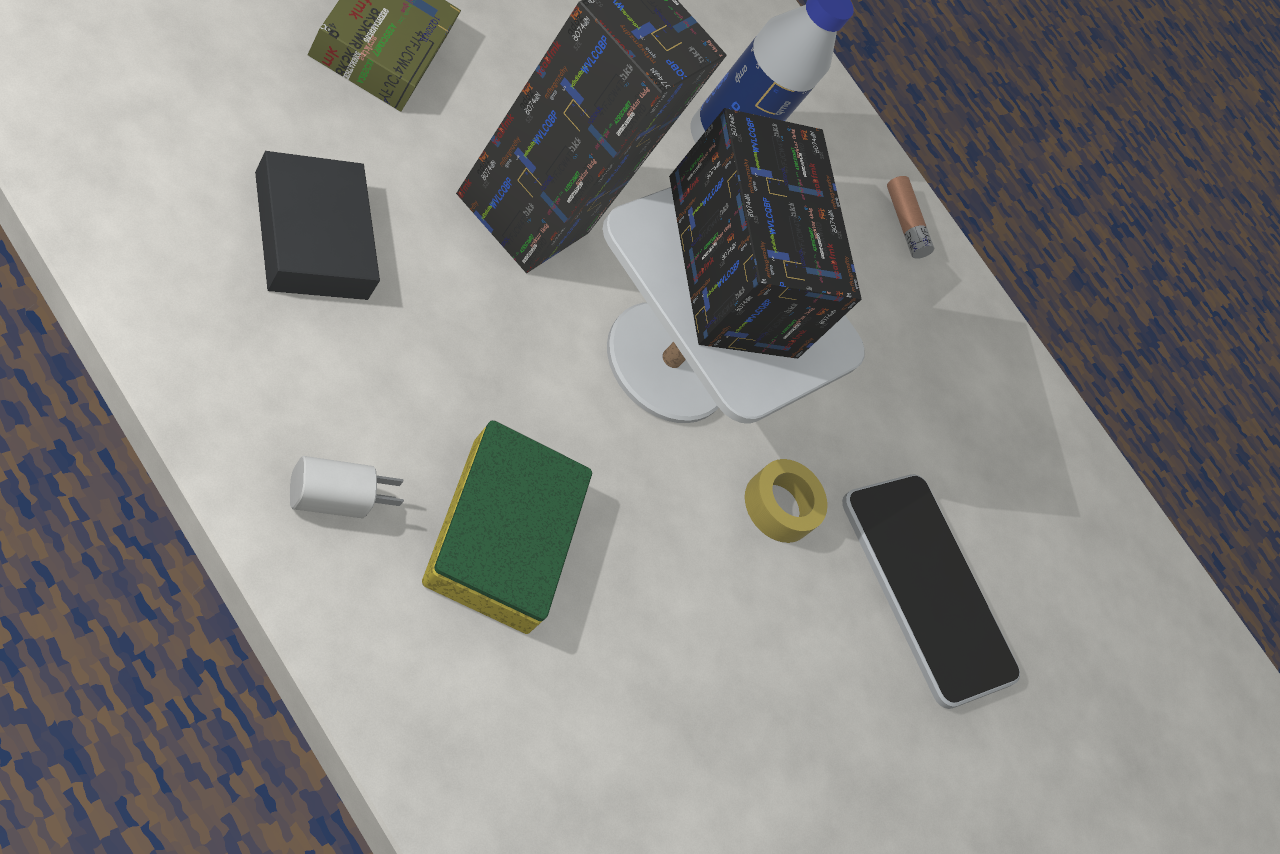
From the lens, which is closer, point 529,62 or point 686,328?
point 686,328

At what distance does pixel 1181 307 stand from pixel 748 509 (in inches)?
68.69

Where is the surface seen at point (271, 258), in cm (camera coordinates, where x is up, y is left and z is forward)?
(10.0, 21.9, 96.7)

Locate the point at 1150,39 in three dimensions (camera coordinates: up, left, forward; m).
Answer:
(0.698, -0.919, 2.930)

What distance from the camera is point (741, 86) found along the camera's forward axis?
3.776 feet

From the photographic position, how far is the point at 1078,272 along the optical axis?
2516mm

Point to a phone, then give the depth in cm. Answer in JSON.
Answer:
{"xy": [931, 590], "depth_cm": 109.4}

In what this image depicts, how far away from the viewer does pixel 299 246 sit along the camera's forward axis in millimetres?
968

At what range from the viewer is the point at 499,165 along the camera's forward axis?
3.394 feet

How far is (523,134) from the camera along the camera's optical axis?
1.007 meters

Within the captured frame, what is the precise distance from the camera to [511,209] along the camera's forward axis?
1048 mm

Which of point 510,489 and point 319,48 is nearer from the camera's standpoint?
point 510,489

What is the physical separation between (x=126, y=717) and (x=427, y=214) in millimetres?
718

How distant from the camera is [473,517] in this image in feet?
3.060

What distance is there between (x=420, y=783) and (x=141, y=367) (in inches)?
10.99

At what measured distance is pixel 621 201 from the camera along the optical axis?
1.141m

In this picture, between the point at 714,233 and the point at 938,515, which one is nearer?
the point at 714,233

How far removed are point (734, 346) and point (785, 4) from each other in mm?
461
